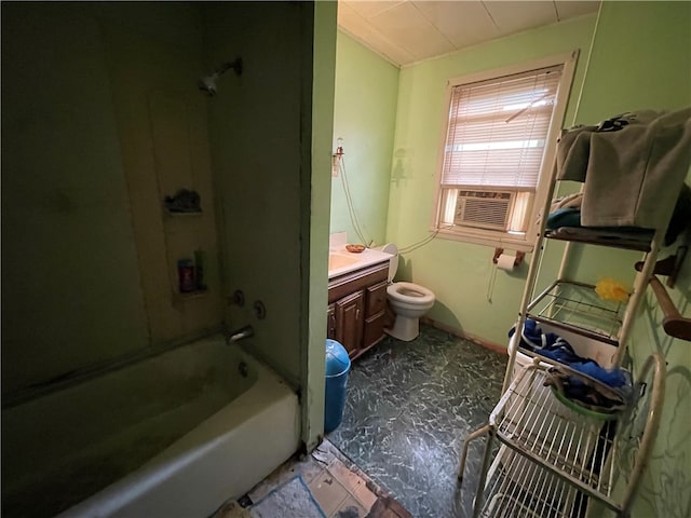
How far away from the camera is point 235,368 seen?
152 centimetres

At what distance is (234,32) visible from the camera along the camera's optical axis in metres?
1.15

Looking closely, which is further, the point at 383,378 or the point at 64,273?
the point at 383,378

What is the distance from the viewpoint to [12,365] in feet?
3.66

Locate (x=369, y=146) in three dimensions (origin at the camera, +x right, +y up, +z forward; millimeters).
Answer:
(211, 981, 2393)

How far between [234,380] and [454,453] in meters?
1.22

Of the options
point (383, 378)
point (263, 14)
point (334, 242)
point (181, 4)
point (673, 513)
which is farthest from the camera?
point (334, 242)

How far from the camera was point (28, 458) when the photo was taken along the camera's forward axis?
44.8 inches

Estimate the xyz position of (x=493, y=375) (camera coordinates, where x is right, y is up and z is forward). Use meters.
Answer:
(1.09, -0.85, 2.03)

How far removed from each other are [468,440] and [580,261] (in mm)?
1181

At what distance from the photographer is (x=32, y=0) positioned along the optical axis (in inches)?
37.8

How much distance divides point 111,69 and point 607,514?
244 cm

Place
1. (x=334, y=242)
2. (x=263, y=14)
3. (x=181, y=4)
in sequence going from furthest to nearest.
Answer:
(x=334, y=242) > (x=181, y=4) > (x=263, y=14)

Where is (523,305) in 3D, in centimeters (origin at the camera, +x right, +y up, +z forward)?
(80, -21, 124)

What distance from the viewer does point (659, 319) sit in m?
0.98

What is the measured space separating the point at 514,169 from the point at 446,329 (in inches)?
58.8

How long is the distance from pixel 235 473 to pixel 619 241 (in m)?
1.70

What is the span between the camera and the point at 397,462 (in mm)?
1375

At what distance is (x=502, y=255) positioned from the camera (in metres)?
2.17

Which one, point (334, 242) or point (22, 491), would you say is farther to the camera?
point (334, 242)

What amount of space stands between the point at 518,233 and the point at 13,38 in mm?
2834

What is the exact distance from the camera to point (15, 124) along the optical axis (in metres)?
0.98
